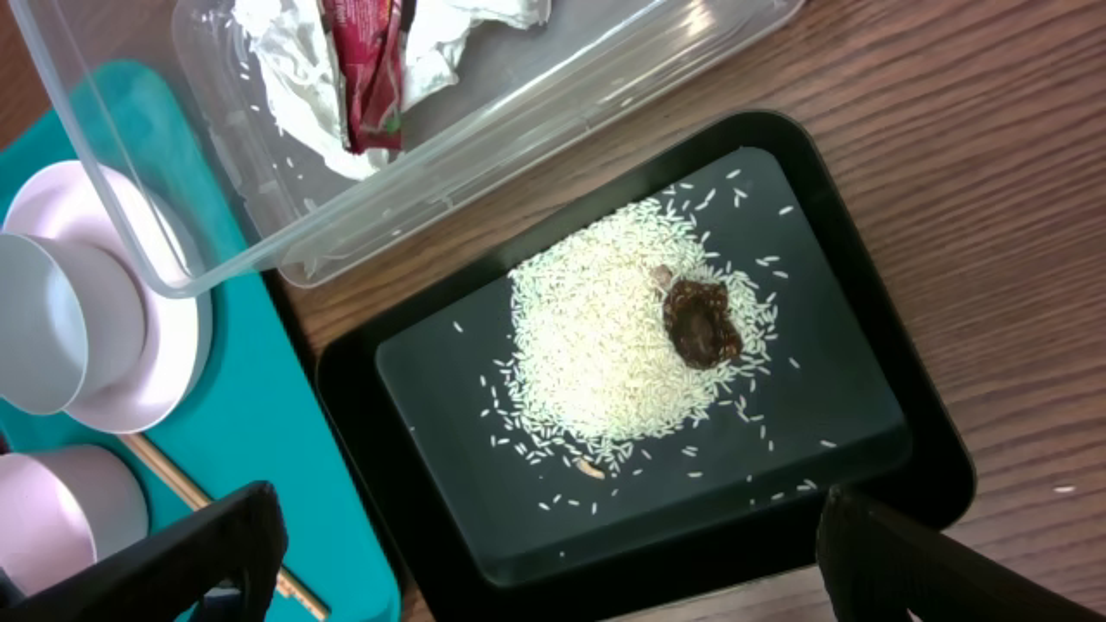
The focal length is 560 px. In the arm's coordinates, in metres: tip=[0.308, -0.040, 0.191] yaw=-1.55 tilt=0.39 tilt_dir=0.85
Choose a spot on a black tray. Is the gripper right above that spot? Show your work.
Black tray: pixel (508, 560)
Where the gripper would land: (661, 318)
Gap right in the picture ≈ -0.085 m
Gap up in the picture ≈ -0.153 m
Picture right, in the arm's axes = (cos(yaw), sin(yaw)) = (cos(-1.55), sin(-1.55)) = (0.021, -1.000)
Picture up, in the arm's axes = (-sin(yaw), cos(yaw)) = (1.000, 0.021)
Move = gap right × picture right + gap up × picture up = -0.085 × (0.021, -1.000) + (-0.153) × (1.000, 0.021) = (-0.155, 0.082) m
Target = tip + move = (0.308, -0.040) + (-0.155, 0.082) = (0.153, 0.042) m
Distance to move = √((-0.155)² + 0.082²) = 0.175 m
Lined up (within 0.02 m)? 0.175 ≥ 0.02, so no
